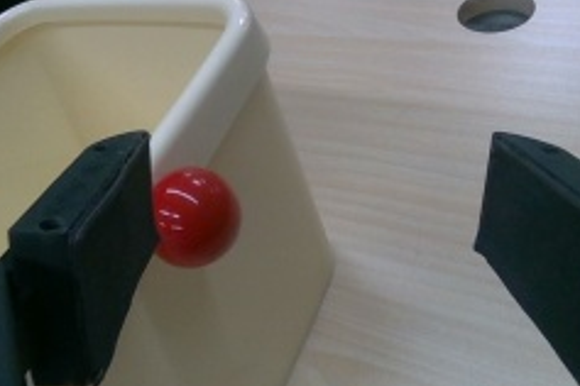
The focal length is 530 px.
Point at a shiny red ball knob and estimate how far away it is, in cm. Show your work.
Position in the image: (194, 199)
Opposite edges: (198, 169), (198, 265)
Apparent span = 265 - 169 = 96 px
True span ≈ 2.1 cm
Distance from the camera = focal length × true span / apparent span = 530 × 2.1 / 96 = 11.6 cm
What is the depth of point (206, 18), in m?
0.198
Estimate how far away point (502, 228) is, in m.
0.091
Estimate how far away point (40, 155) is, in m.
0.274
